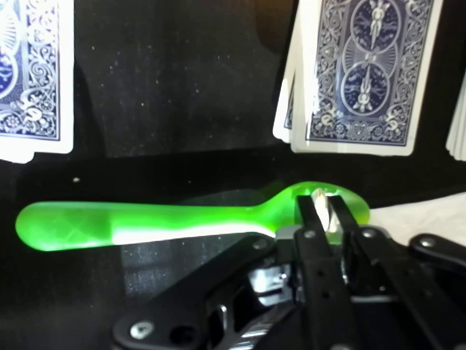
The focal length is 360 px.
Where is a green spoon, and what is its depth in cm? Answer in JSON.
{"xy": [187, 218], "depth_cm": 16.4}
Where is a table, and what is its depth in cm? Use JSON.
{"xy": [162, 97], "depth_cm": 15.3}
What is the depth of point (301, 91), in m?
0.161
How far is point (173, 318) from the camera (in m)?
0.087
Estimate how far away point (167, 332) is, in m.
0.083
